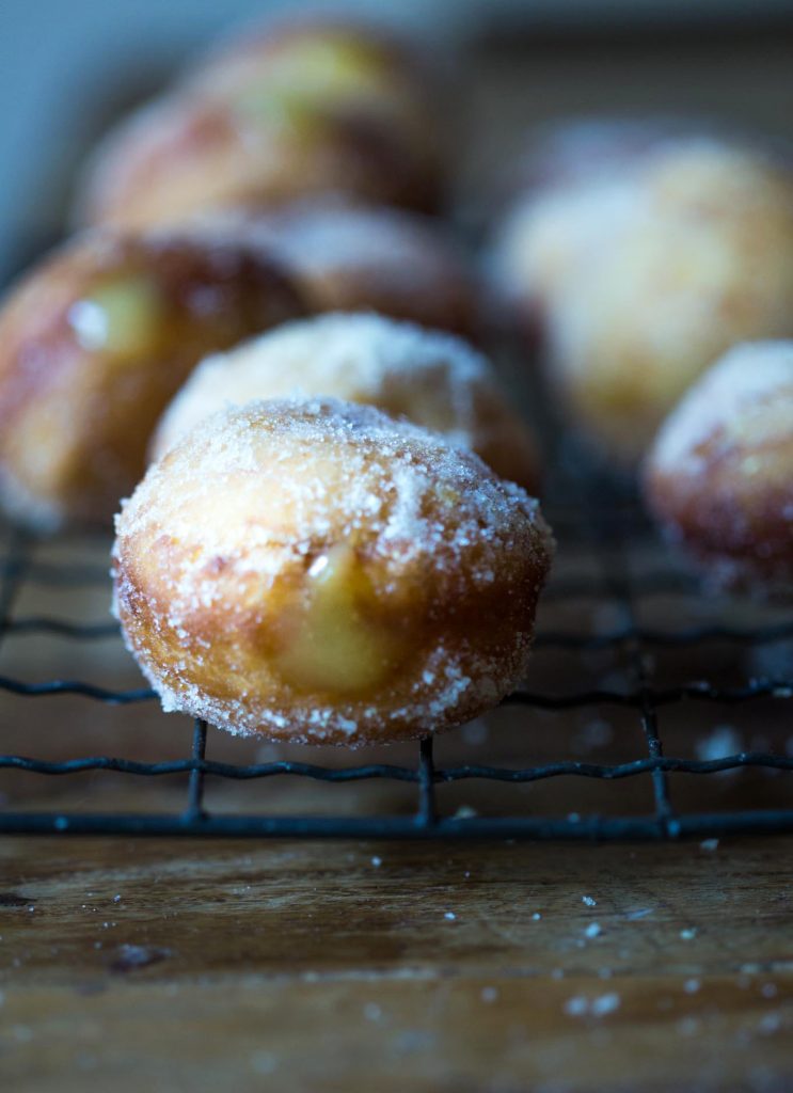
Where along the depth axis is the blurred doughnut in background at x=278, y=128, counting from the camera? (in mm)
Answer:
440
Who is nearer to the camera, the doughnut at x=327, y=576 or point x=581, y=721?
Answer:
doughnut at x=327, y=576
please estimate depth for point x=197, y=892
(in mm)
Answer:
285
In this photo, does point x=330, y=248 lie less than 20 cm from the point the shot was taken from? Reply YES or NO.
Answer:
NO.
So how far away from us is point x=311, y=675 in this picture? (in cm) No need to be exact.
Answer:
27
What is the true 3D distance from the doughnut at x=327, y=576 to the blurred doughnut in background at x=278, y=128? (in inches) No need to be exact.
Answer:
8
